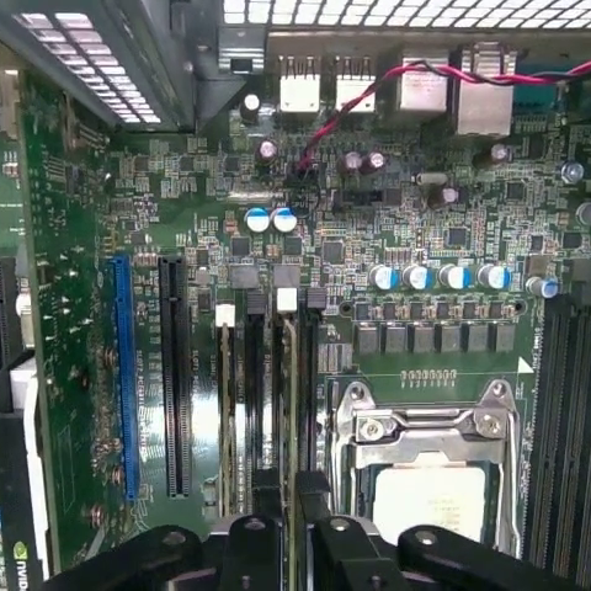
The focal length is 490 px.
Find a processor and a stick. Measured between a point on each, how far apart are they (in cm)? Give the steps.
Processor: at (429, 500), depth: about 18.7 cm
Stick: at (286, 393), depth: about 18.3 cm
Offset across the image: about 7.0 cm
Depth offset = 18.7 - 18.3 = 0.4 cm
Total distance = sqrt(offset across the image^2 + depth offset^2) = sqrt(7.0^2 + 0.4^2) = 7.0 cm
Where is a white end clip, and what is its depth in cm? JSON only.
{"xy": [286, 299], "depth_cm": 16.1}
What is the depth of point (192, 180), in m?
0.173
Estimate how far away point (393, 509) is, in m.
0.188
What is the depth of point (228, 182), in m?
0.173
